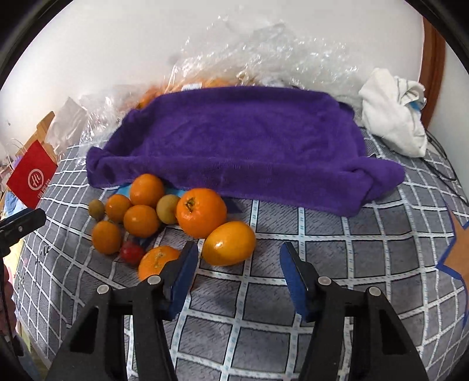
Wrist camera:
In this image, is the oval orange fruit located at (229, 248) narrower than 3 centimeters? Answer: no
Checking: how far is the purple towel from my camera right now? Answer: roughly 22.5 centimeters
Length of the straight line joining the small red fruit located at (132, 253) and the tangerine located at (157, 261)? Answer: roughly 4.0 centimeters
